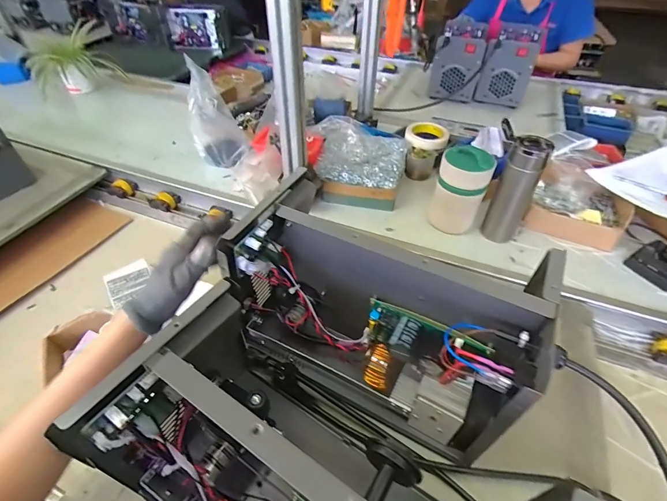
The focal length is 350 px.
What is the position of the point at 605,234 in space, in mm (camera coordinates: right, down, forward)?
(544, -33, 707)

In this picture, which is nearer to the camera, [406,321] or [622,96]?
[406,321]

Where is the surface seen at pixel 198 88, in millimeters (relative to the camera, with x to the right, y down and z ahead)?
(-307, -369, 803)

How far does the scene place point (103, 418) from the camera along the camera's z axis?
272 millimetres

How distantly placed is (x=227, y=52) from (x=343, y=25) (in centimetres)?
58.3

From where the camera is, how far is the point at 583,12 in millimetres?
1434

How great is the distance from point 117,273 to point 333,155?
522mm

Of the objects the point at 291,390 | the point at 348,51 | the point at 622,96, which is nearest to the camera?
the point at 291,390

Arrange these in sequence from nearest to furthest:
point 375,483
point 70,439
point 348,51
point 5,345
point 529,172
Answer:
point 70,439, point 375,483, point 529,172, point 5,345, point 348,51

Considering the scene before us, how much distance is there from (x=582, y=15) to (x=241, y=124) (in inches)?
57.74

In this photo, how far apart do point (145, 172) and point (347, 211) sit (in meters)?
0.55

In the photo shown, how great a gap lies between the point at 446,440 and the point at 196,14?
1909 mm

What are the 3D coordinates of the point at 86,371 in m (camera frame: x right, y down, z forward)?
(-0.248, 0.122, 0.356)

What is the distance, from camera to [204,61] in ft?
5.29

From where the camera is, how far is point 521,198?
66.1cm

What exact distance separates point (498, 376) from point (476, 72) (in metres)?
1.17

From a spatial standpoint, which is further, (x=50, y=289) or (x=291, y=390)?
(x=50, y=289)

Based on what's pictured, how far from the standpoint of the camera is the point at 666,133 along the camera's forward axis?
1264mm

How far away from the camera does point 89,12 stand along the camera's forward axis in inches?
73.71

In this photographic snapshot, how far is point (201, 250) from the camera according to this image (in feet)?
1.27

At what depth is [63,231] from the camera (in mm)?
845

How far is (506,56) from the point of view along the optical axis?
1148 mm

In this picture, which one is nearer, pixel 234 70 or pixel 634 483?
pixel 634 483
